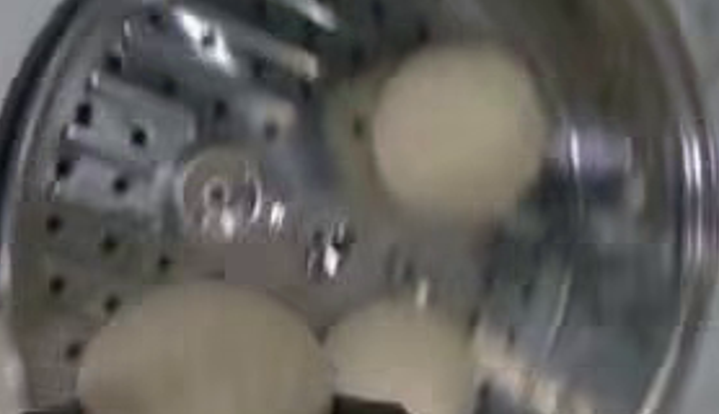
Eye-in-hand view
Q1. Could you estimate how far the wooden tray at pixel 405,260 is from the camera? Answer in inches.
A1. no wooden tray visible

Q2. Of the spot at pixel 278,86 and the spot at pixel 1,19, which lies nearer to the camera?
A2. the spot at pixel 278,86

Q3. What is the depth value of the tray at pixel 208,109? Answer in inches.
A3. 13.9 inches

